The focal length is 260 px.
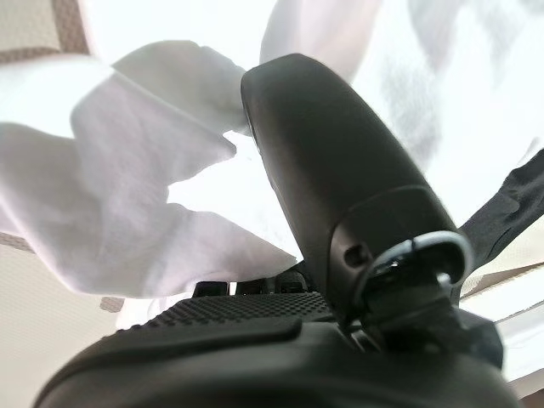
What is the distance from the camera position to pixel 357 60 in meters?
0.126

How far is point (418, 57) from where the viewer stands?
13.0 cm

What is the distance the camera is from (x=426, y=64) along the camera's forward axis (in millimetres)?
131

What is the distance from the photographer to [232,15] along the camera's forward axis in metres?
0.113

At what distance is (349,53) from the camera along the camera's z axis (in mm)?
125

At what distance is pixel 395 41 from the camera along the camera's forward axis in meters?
0.127

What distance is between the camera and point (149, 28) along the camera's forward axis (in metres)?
0.112

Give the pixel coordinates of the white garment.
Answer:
(128,195)
